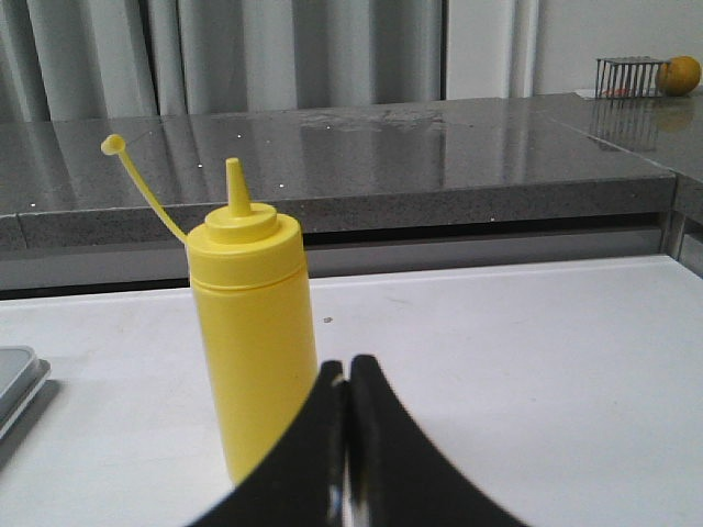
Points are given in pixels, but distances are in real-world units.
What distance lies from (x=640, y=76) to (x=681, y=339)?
0.775 m

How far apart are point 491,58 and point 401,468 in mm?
1159

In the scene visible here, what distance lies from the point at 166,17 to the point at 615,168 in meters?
0.870

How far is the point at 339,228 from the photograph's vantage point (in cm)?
57.7

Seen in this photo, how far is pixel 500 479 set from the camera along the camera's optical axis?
33.5 centimetres

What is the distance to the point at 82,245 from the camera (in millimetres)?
570

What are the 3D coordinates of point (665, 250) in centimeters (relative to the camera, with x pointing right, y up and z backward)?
(35.3, 0.0, -60.9)

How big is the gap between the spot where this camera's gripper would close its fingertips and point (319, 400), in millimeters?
26

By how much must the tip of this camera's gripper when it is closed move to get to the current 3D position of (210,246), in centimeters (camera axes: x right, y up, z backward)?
(-7.2, 3.4, -15.6)

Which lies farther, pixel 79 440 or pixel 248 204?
pixel 79 440

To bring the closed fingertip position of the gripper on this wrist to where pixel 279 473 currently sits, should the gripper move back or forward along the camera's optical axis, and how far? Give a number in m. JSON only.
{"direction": "back", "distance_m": 0.045}

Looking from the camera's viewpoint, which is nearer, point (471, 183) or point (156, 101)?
point (471, 183)

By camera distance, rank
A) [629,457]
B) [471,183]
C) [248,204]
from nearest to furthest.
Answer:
[248,204]
[629,457]
[471,183]

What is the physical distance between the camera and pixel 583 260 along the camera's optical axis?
612 mm

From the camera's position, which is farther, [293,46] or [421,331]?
[293,46]

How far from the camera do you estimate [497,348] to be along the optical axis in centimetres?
46.2

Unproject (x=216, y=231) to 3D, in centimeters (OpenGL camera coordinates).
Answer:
(-6.6, 1.0, -27.4)

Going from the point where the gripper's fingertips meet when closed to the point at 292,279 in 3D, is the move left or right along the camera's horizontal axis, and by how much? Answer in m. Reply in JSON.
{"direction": "left", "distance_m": 0.032}

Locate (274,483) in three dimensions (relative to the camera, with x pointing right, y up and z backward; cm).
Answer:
(-0.9, -3.0, -6.9)

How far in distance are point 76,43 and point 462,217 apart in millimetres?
937

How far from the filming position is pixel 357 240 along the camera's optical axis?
0.609 meters

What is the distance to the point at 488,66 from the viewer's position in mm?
1120

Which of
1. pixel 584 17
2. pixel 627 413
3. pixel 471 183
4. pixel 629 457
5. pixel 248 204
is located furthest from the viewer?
pixel 584 17

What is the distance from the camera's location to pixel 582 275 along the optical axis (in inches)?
22.73

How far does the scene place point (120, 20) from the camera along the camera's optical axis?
1.051m

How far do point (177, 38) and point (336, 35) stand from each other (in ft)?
1.057

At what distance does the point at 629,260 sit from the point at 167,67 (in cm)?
91.6
